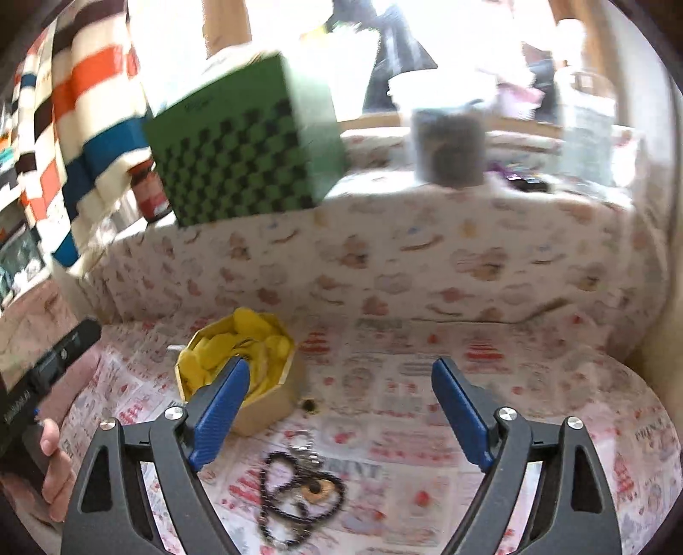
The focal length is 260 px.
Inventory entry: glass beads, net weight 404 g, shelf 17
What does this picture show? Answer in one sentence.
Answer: Gripper jaws with blue pads extend over a patterned cloth holding a container of yellow pieces and a dark beaded item, with a green checkered box and clear containers on a ledge behind.
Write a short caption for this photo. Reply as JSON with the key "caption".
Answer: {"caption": "A gripper reaching over a cluttered, cloth-covered surface by a bright window"}
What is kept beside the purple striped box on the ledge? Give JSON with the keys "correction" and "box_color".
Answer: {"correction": "The box on the ledge is not purple and striped; it is green with a dark checkered pattern.", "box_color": "green"}
Quick one: depth of the point at x=313, y=360?
Answer: Approximately 25.9 centimeters.
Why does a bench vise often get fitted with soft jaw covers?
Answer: Soft jaw covers keep the vise from marring or denting the workpiece.
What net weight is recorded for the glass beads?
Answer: 404 g
Now determine: the grey jar near x=453, y=150 or the point near x=324, y=492, which is farther from the camera?
Answer: The grey jar.
